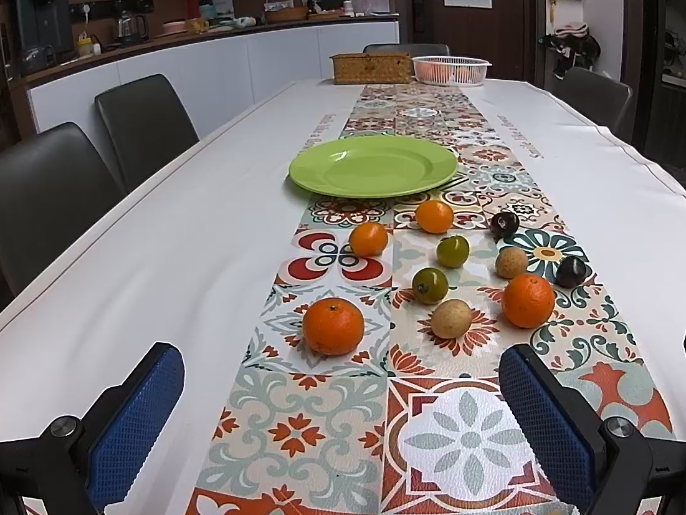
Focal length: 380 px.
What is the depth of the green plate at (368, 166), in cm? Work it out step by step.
Actual size ≈ 21.6 cm
Opposite edges: (290, 167), (457, 167)
Apparent size = 457 - 290 = 167 px
Depth = focal length × actual size / apparent size = 380 × 21.6 / 167 = 49.1 cm
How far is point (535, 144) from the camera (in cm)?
59.9
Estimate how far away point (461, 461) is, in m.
0.17
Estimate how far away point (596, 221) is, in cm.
36.8
